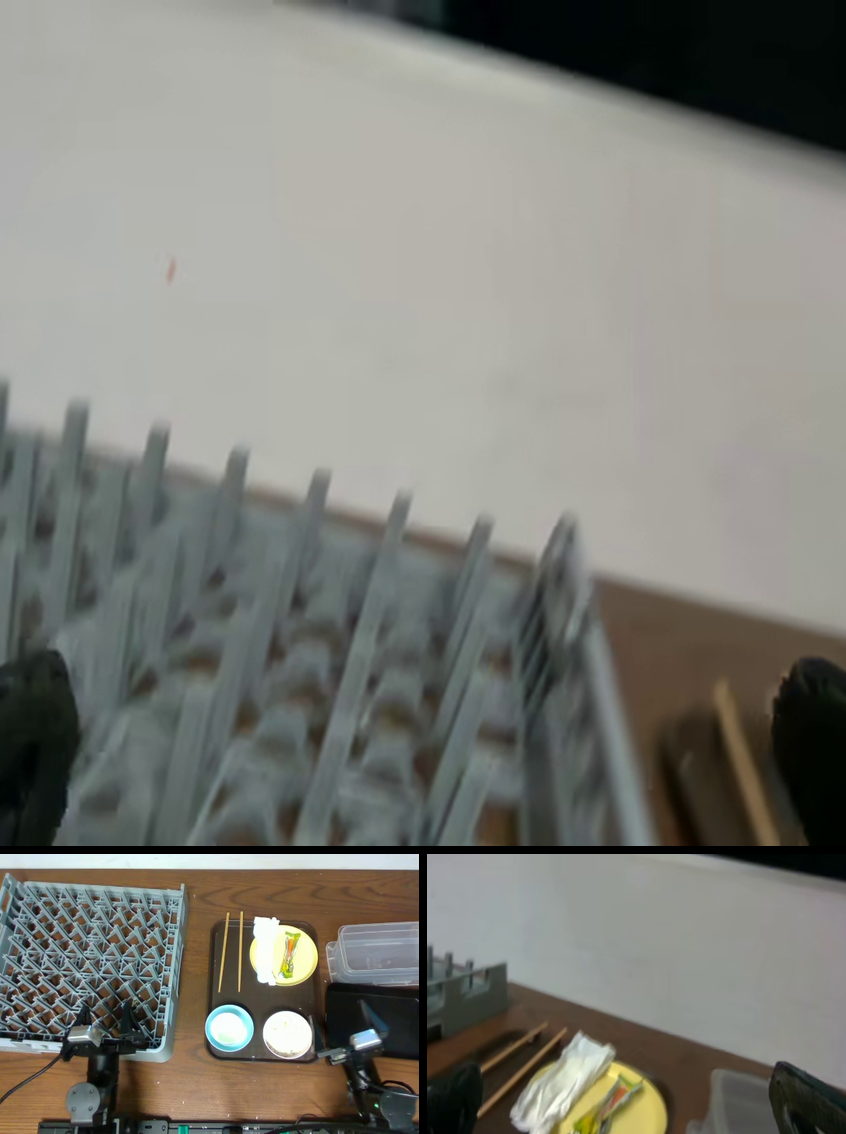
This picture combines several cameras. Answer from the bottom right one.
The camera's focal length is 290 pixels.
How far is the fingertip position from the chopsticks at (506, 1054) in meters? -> 0.405 metres
